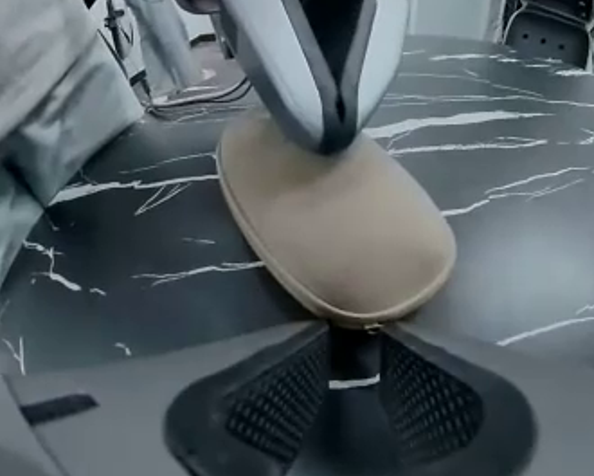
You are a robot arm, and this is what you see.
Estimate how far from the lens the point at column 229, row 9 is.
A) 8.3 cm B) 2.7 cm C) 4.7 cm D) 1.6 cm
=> A
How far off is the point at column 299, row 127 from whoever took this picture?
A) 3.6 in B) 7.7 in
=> A
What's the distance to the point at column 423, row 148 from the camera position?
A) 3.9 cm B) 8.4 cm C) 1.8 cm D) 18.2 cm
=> D
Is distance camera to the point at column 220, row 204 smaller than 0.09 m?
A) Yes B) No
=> B
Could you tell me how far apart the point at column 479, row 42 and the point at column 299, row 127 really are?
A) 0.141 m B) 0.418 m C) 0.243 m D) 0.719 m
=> B
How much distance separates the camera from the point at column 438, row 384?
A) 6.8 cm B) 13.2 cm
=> A
